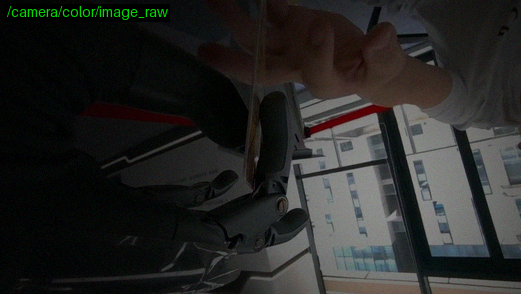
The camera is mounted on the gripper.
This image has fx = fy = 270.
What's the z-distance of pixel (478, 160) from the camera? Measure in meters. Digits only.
2.88
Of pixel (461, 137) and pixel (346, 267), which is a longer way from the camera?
pixel (346, 267)
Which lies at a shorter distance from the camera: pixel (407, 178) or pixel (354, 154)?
pixel (407, 178)
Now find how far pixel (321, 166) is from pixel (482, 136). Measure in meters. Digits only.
1.93
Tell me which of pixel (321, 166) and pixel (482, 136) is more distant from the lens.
pixel (321, 166)
